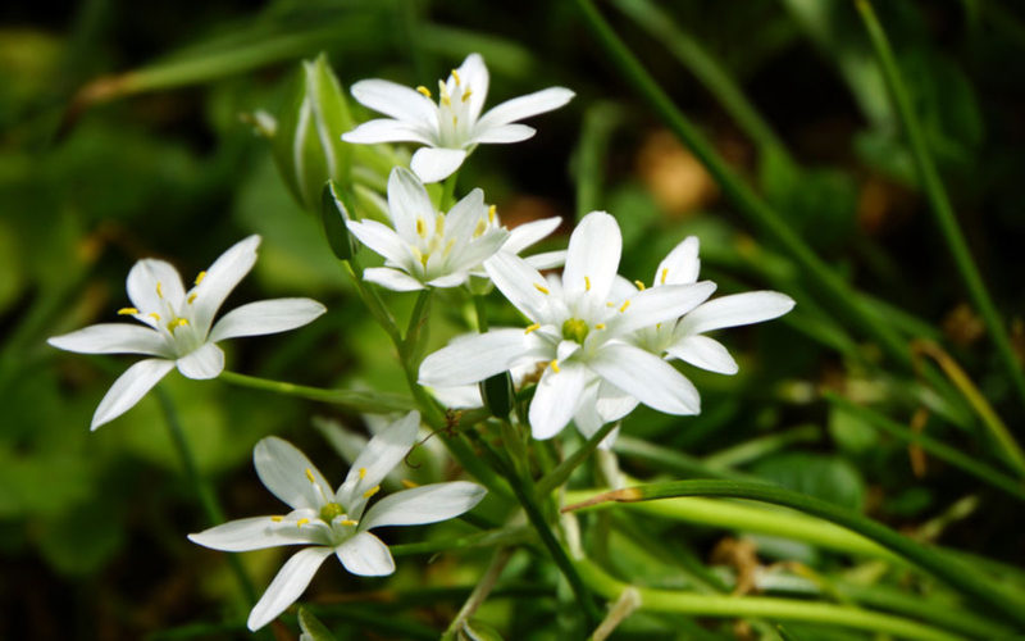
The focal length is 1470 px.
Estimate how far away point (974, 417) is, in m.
0.238
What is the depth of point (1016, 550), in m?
0.244
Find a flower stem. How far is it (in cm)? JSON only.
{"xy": [323, 394], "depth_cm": 18.4}
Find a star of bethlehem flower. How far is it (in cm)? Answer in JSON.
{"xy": [335, 514], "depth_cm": 18.1}
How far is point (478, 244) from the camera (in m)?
0.182
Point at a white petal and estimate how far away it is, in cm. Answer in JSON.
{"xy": [253, 535], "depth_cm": 17.6}
